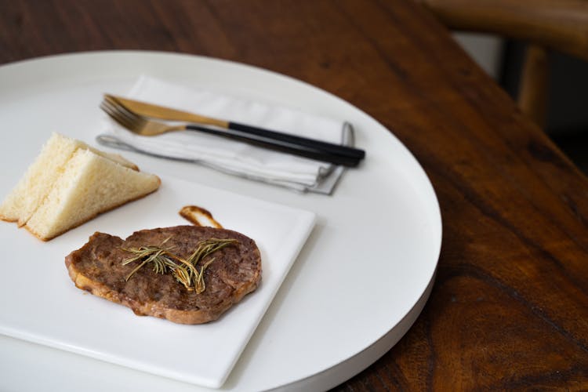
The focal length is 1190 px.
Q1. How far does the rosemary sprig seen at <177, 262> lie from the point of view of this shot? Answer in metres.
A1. The rosemary sprig seen at <177, 262> has a depth from the camera of 0.759 metres.

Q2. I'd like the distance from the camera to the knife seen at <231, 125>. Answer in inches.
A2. From the viewpoint of this photo, the knife seen at <231, 125> is 35.9 inches away.

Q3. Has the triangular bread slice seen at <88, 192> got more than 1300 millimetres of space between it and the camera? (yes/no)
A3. no

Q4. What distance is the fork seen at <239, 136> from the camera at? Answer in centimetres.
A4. The fork seen at <239, 136> is at a depth of 90.6 centimetres.

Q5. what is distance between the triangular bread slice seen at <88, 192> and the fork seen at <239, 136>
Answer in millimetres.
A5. The distance separating the triangular bread slice seen at <88, 192> and the fork seen at <239, 136> is roughly 146 millimetres.

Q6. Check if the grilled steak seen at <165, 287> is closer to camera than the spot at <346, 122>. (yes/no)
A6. yes

